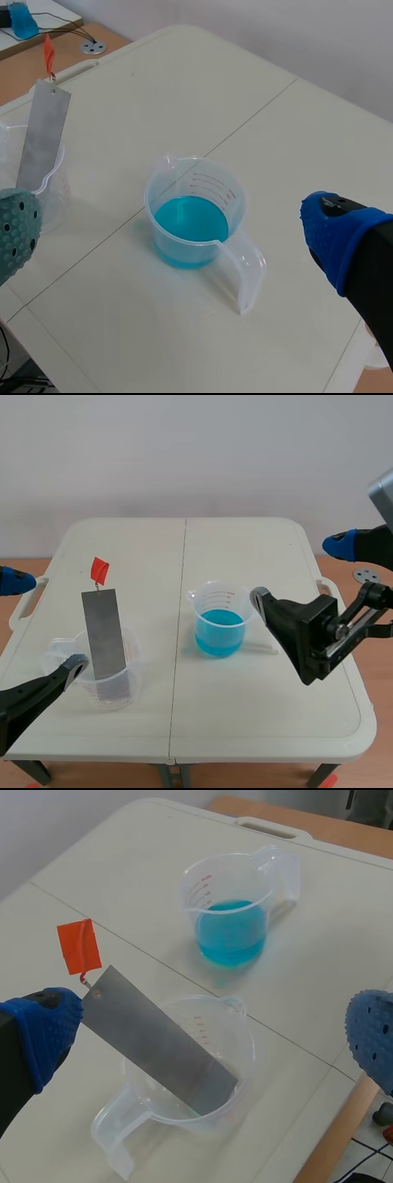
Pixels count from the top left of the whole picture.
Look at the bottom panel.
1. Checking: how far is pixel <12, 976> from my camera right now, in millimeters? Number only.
425
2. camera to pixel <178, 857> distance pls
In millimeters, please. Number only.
500
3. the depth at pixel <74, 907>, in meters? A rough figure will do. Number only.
0.48
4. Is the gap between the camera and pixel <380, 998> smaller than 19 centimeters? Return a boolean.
true
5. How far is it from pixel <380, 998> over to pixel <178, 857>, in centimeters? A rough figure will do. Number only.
46
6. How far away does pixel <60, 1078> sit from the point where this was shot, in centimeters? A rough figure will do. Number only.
33
